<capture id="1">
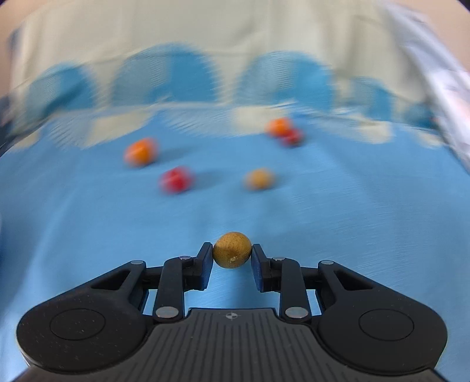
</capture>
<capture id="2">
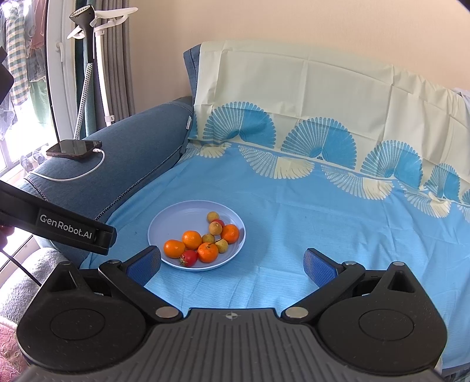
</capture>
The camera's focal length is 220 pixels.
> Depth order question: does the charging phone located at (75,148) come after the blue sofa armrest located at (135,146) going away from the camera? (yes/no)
no
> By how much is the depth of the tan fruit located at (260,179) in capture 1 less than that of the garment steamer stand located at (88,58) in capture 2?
350 millimeters
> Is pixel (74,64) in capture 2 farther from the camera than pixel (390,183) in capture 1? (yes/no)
yes
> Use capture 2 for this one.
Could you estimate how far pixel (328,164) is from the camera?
721 millimeters
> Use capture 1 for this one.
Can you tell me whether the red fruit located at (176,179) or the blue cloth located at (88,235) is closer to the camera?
the blue cloth
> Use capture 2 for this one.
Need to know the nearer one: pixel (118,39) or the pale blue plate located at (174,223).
the pale blue plate located at (174,223)
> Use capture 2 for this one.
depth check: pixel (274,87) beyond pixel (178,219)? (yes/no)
yes
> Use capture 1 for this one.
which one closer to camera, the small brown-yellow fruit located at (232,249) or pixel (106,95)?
the small brown-yellow fruit located at (232,249)
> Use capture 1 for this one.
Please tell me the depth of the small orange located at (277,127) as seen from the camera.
364 millimeters
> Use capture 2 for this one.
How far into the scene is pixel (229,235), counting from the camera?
427 millimeters
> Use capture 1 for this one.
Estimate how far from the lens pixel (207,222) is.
218 millimeters
